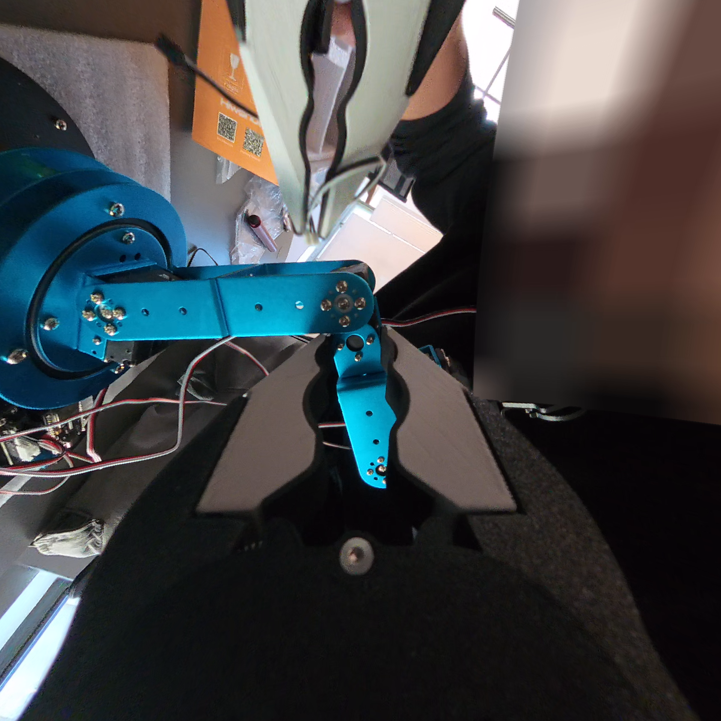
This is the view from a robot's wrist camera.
### In this picture, how far from the camera is the crumpled plastic bag located at [263, 197]?
474 millimeters.

### From the camera, how far is the elbow joint located at [343, 303]?
125 millimeters.

### For my depth test, please say which of the orange card located at [214, 56] and the point at [219, 466] is the farther object.
The orange card located at [214, 56].

### Which is farther away in this picture, the point at [375, 516] or the point at [424, 141]?
The point at [424, 141].

